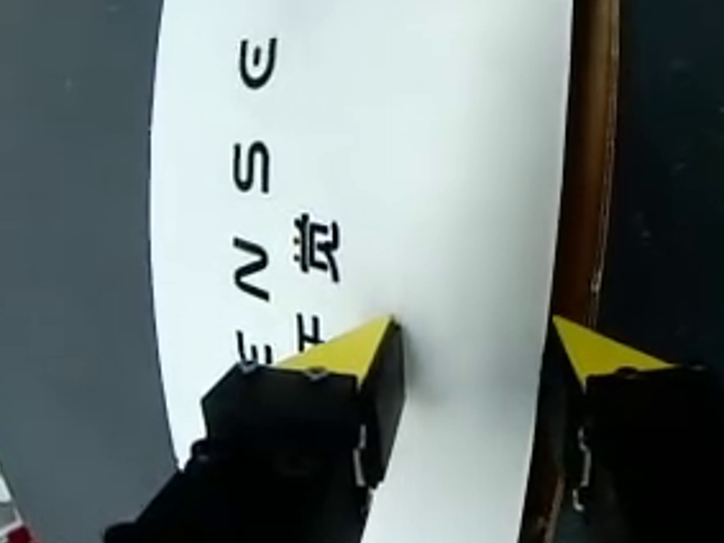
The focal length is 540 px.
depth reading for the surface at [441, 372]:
4.3 inches
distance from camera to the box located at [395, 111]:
4.1 inches
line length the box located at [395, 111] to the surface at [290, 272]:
1.9 inches
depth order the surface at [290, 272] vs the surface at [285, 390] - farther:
the surface at [290, 272]
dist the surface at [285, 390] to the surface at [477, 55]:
2.7 inches
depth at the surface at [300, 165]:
4.8 inches
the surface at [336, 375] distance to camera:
3.5 inches
